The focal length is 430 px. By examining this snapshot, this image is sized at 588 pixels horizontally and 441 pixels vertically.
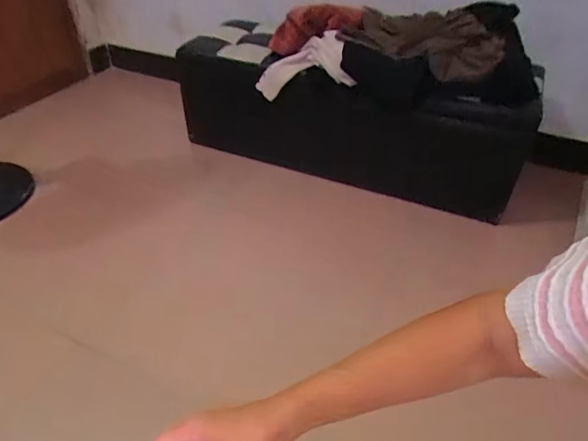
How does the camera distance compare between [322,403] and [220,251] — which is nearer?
[322,403]

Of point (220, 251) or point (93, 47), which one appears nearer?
point (220, 251)

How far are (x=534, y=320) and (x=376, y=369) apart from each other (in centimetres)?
13.9

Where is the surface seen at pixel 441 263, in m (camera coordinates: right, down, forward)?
(0.553, 0.159, 1.613)

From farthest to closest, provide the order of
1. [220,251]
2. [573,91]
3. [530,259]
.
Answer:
[220,251]
[530,259]
[573,91]

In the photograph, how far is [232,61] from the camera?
1.546 m

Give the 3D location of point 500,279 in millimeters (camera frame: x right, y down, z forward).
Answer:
(794, 227, 1659)

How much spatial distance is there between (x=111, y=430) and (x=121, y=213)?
1.068m

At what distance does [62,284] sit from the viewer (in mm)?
1607

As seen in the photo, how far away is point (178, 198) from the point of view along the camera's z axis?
1882 mm

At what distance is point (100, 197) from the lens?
1.821 metres

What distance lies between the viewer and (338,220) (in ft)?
5.410

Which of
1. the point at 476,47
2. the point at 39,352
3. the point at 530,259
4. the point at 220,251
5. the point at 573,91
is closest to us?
the point at 39,352

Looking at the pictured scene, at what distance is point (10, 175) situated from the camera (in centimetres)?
152.3

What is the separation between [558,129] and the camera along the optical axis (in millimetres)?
1427

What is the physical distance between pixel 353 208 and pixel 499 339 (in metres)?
1.137

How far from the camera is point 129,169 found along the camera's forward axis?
71.22 inches

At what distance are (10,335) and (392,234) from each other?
1.184 metres

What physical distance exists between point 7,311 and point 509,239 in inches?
61.44

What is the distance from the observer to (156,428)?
39.99 inches

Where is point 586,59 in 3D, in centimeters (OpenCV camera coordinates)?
(92.4, -51.1, 136.3)

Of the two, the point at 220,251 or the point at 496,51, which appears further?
the point at 220,251

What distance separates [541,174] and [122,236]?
1674 millimetres
